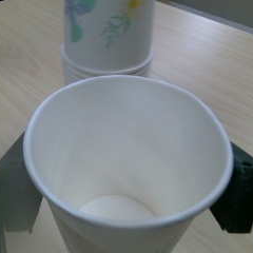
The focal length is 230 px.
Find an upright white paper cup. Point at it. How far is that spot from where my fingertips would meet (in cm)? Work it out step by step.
Where the fingertips would meet: pixel (115, 139), depth ≈ 11.2 cm
Upright white paper cup: pixel (128, 162), depth ≈ 11.7 cm
Forward = object depth − fingertip depth = 11.7 − 11.2 = 0.5 cm
Right of the fingertips ≈ 0.7 cm
Down from the fingertips ≈ 1.2 cm
Total distance = √(forward² + right² + down²) = √(0.5² + 0.7² + 1.2²) = 1.5 cm
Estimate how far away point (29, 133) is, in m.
0.074
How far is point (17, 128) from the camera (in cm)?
25.8
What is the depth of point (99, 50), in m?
0.149
